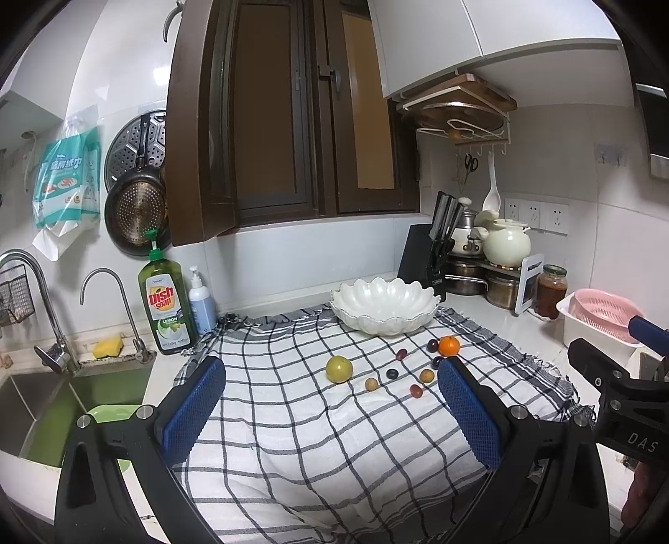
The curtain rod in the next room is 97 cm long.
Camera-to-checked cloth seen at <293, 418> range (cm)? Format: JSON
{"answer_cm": 35.7}
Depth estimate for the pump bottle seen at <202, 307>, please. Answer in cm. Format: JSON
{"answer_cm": 57.1}
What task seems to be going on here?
Putting fruit into a bowl
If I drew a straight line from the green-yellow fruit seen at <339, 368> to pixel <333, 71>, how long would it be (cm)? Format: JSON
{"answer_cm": 87.7}
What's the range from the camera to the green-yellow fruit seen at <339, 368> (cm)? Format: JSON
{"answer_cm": 42.5}
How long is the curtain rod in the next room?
97 cm
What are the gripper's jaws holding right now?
The gripper isn't holding anything; its jaws are open and empty.
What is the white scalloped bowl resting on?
A checked cloth
